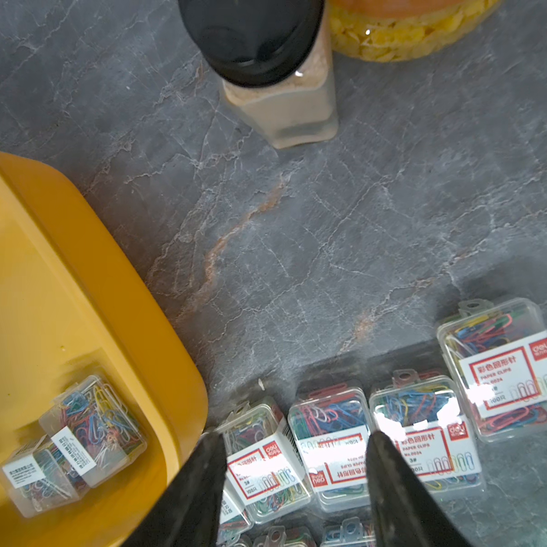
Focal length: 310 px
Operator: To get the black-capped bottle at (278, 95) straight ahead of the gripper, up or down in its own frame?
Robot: up
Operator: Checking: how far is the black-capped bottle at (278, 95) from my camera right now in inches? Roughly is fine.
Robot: 4 inches
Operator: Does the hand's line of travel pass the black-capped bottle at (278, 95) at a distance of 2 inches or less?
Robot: no
